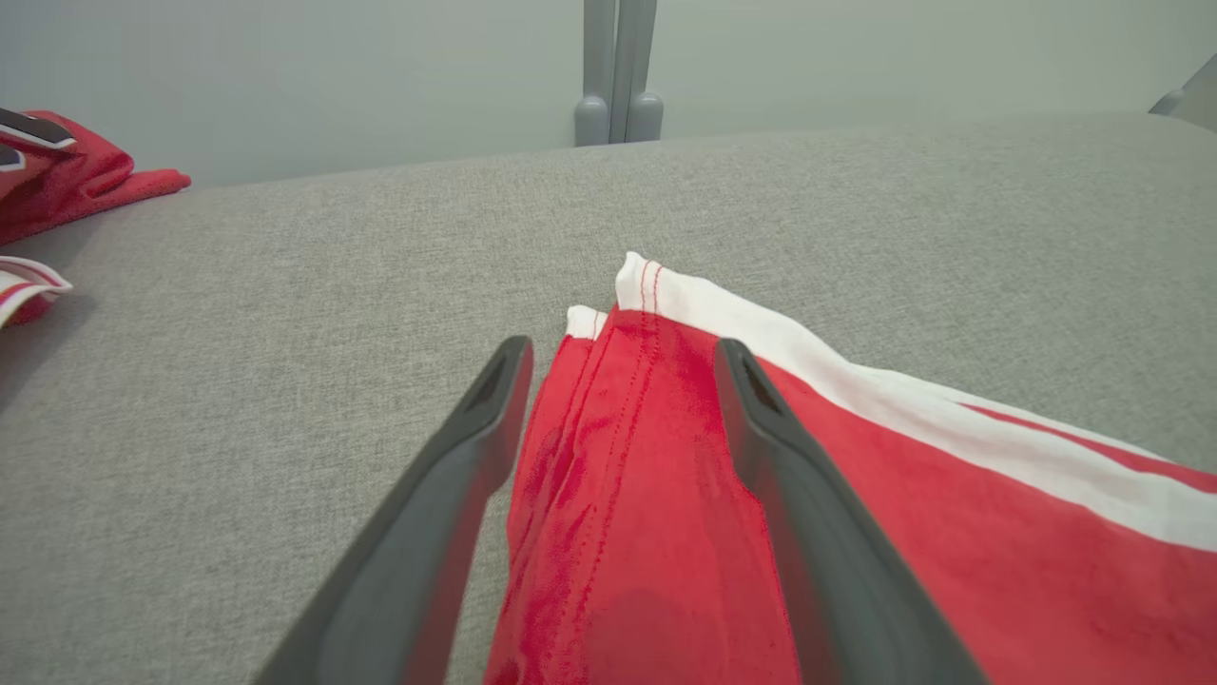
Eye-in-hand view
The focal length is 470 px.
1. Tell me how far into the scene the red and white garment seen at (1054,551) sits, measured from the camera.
0.130 metres
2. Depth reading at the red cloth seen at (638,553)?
0.127 metres
